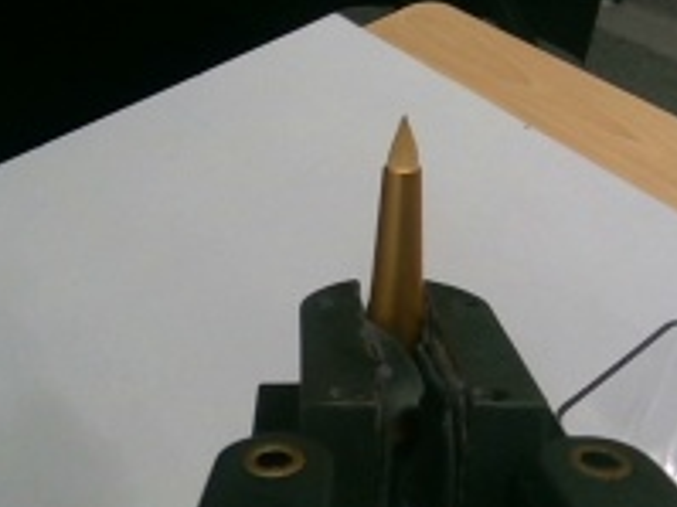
**Question:** Does the spot at column 226, row 141 appear deeper in the image than the spot at column 127, row 290?
(a) No (b) Yes
**Answer:** b

**Question:** Can you tell how far the spot at column 321, row 474 is from the camera?
(a) 6.9 cm (b) 10.4 cm
**Answer:** a

**Question:** I need to know which of the spot at column 518, row 256 and the spot at column 443, row 372 is farther from the camera.
(a) the spot at column 443, row 372 (b) the spot at column 518, row 256
**Answer:** b

**Question:** Please tell me the depth of the spot at column 430, row 474 as seen from the camera.
(a) 20.8 cm (b) 5.2 cm (c) 8.2 cm (d) 13.1 cm
**Answer:** c

**Question:** What's the distance from my viewpoint to the spot at column 484, row 464?
(a) 3.5 cm (b) 7.6 cm
**Answer:** b

**Question:** How much distance lies between the spot at column 226, row 141 and the spot at column 518, row 256, point to point?
(a) 3.6 cm (b) 6.5 cm (c) 11.4 cm (d) 20.3 cm
**Answer:** d

